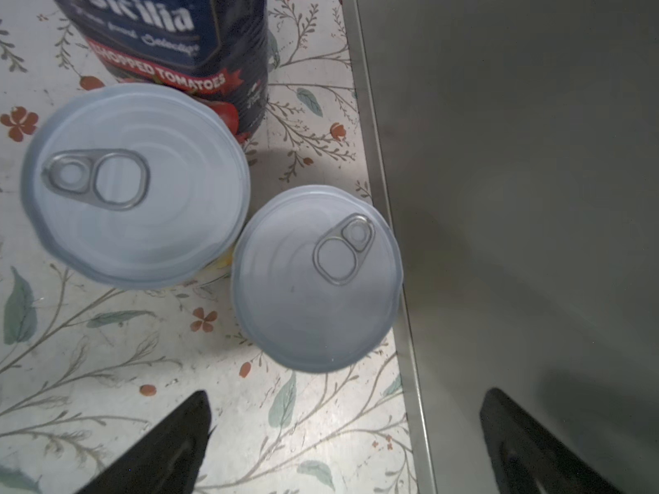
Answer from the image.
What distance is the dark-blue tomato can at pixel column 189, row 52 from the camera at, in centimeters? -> About 10.0 cm.
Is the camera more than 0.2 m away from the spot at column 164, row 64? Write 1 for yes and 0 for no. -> 0
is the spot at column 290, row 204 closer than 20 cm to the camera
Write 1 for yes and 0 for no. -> 1
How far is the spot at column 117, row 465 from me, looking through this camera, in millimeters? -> About 67 mm.
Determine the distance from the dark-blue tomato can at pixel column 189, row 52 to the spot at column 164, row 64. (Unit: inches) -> About 0.5 in.
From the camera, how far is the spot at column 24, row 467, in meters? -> About 0.142 m.
